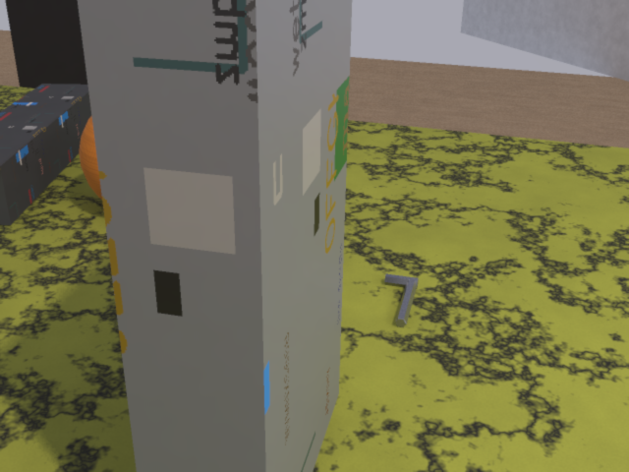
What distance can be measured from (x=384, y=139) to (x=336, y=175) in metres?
0.38

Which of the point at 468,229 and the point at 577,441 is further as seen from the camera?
the point at 468,229

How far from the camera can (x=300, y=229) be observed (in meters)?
0.19

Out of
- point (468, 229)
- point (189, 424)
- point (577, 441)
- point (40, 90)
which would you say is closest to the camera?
point (189, 424)

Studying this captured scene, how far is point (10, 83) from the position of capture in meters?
4.13

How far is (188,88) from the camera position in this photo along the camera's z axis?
0.481 ft

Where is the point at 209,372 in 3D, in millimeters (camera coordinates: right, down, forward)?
(-26, 34, 177)

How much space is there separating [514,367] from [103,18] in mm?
237

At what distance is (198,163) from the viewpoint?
0.15m

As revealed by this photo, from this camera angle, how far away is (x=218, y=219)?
0.16 meters

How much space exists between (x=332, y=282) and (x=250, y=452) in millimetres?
81

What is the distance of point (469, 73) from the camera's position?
4504 millimetres

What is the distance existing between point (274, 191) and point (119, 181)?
3.5cm

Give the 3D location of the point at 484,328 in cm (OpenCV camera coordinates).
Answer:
(8.1, 4.4, 34.2)

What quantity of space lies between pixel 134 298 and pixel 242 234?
1.37 inches

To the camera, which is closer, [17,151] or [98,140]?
[98,140]

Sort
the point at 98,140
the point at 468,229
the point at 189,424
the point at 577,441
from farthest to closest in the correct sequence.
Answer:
the point at 468,229, the point at 577,441, the point at 189,424, the point at 98,140

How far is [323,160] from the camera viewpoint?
8.40 inches

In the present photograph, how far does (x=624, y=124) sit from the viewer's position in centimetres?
354.4

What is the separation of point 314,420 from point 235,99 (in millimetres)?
139

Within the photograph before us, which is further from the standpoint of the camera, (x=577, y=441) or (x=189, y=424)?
(x=577, y=441)

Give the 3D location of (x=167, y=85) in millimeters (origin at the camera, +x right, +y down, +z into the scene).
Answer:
(-30, -31, 147)

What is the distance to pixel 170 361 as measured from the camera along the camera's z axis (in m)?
0.18
